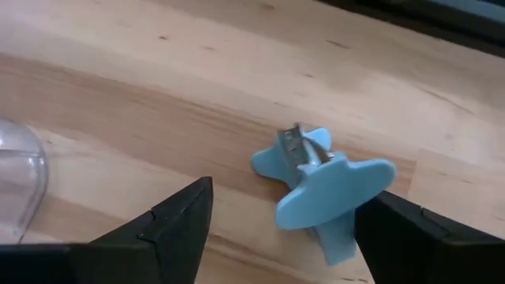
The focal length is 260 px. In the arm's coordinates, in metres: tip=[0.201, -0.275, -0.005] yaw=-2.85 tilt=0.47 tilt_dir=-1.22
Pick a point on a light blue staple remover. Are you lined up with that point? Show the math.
Light blue staple remover: pixel (334, 184)
Going straight down, the gripper lands at: (283, 185)
Offset right in the image ≈ 0.013 m
Offset up in the image ≈ 0.002 m
Image right, in the arm's axes = (cos(yaw), sin(yaw)) = (cos(-2.85), sin(-2.85)) = (-0.958, -0.287)
Image up, in the arm's axes = (-sin(yaw), cos(yaw)) = (0.287, -0.958)
Move = offset right × image right + offset up × image up = 0.013 × (-0.958, -0.287) + 0.002 × (0.287, -0.958) = (-0.012, -0.006) m
Target = tip + move = (0.201, -0.275) + (-0.012, -0.006) = (0.189, -0.281) m
Distance to move = √((-0.012)² + (-0.006)²) = 0.013 m
Lined up (within 0.02 m)? 0.013 < 0.02, so yes
